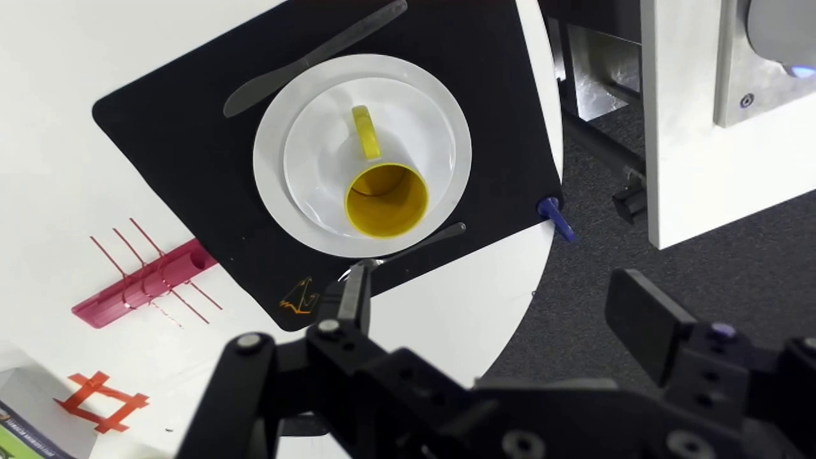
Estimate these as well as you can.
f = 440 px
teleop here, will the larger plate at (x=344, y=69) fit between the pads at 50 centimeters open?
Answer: yes
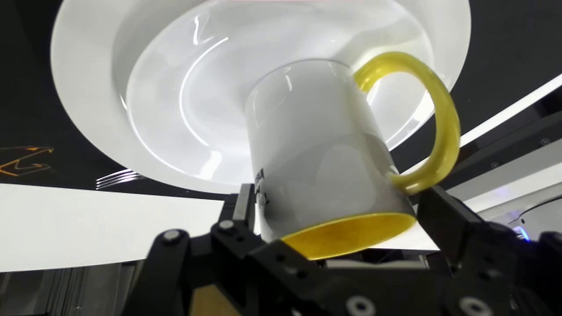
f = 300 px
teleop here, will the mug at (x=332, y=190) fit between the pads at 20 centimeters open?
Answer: yes
